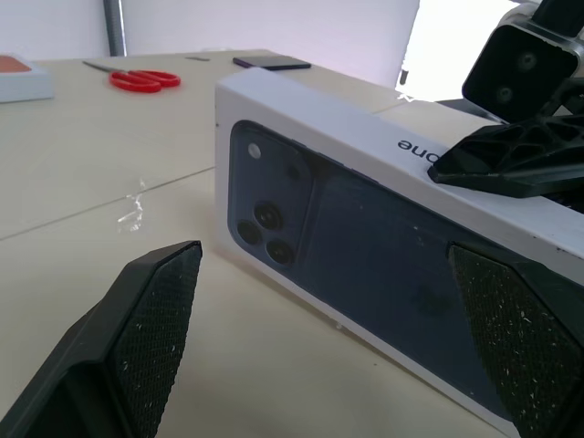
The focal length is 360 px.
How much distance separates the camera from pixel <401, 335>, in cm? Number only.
15.9
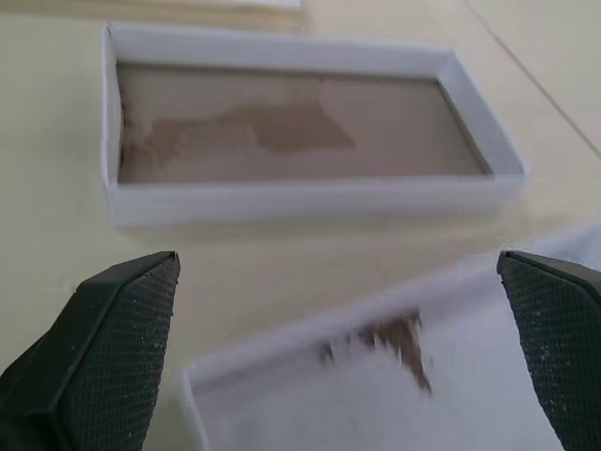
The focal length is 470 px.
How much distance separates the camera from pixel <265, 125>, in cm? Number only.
22.5
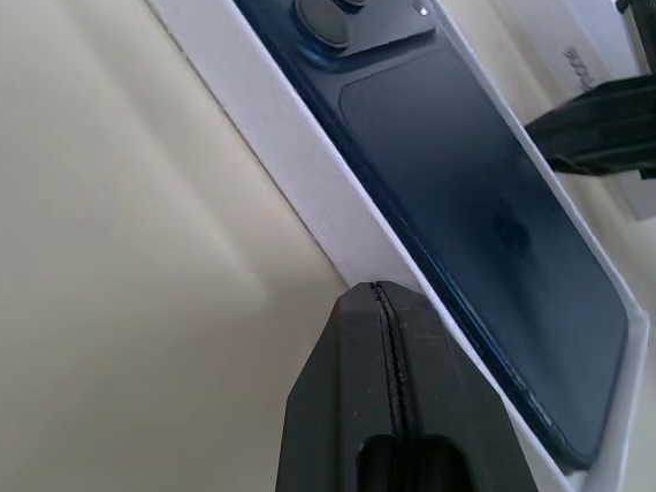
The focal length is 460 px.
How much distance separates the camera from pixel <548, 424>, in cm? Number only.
10.0
